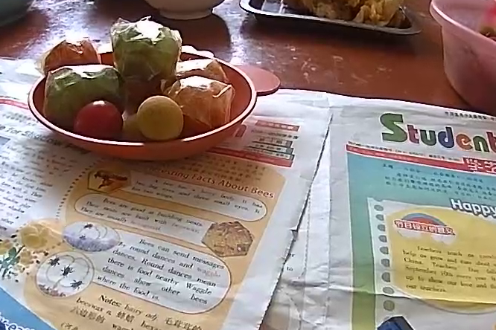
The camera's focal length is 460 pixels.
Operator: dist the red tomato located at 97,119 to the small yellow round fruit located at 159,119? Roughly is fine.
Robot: 43 millimeters
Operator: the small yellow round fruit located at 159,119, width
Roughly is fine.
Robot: 25 millimeters
